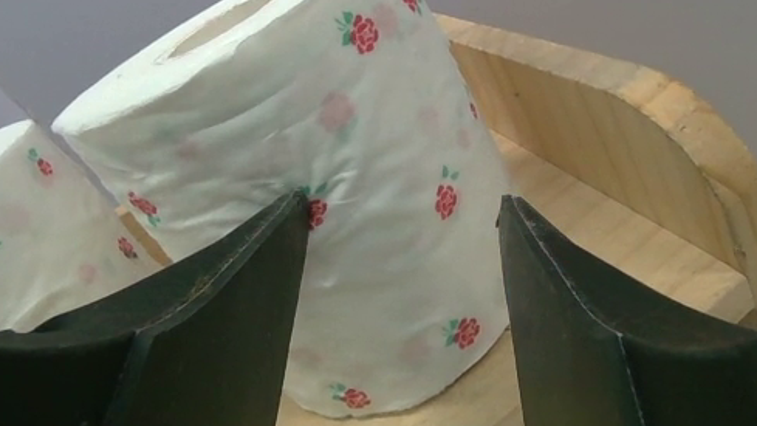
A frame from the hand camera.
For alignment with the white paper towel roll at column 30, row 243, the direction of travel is left.
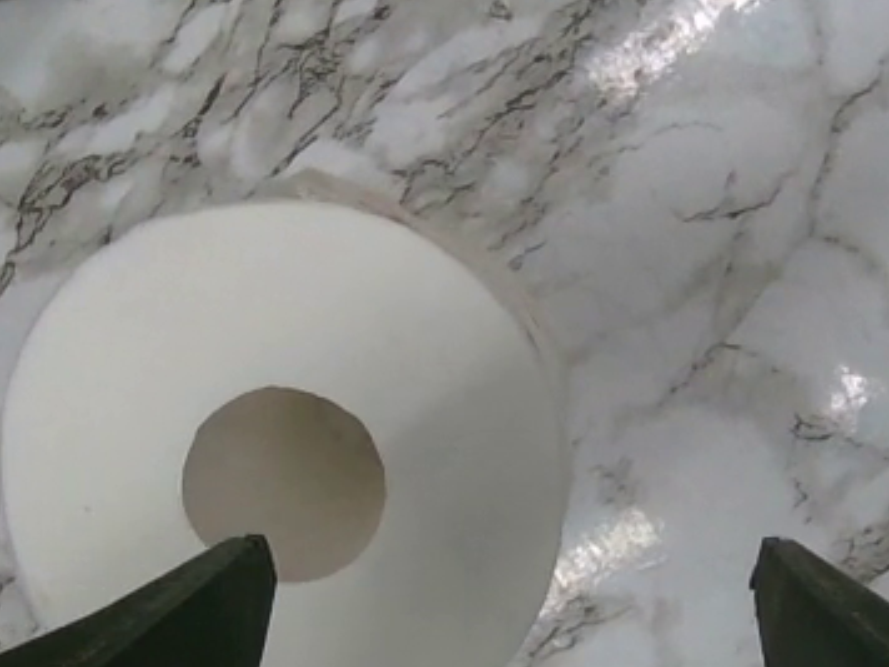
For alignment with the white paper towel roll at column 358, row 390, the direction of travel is left.
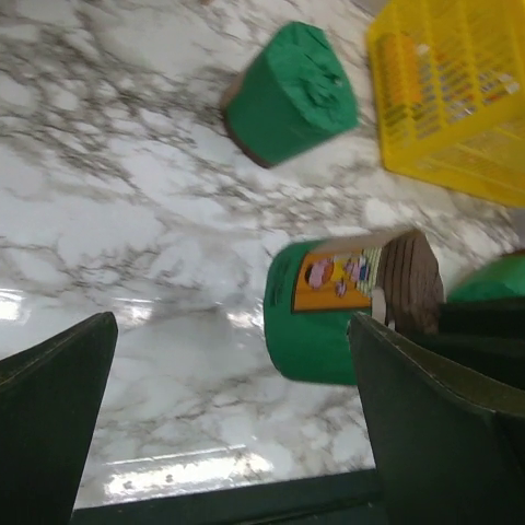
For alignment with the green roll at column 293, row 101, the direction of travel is right.
